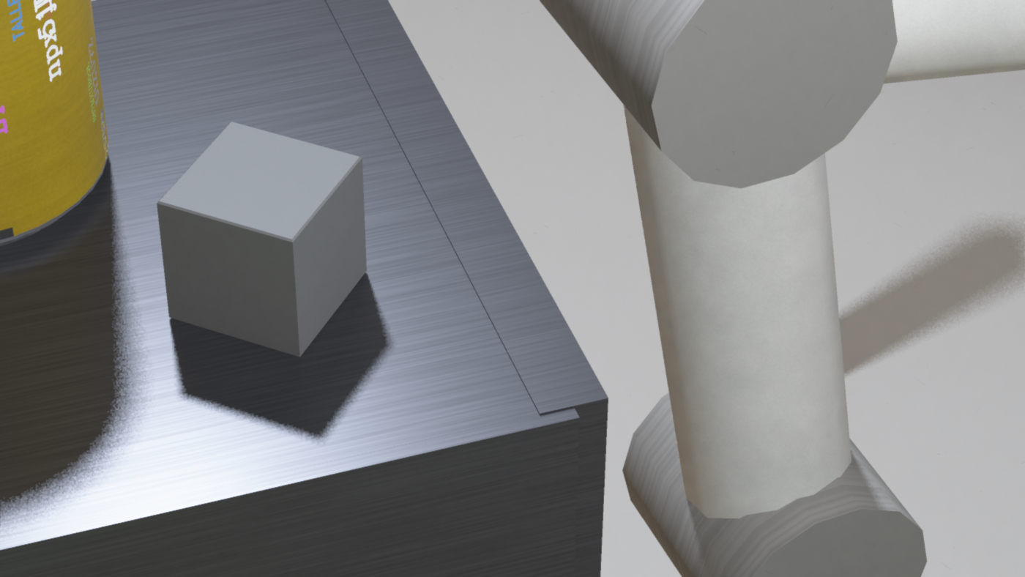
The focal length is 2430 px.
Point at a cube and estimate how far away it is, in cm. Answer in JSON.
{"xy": [263, 237], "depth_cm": 53.3}
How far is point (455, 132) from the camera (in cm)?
61.8
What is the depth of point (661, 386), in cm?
224.2
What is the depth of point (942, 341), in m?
2.293
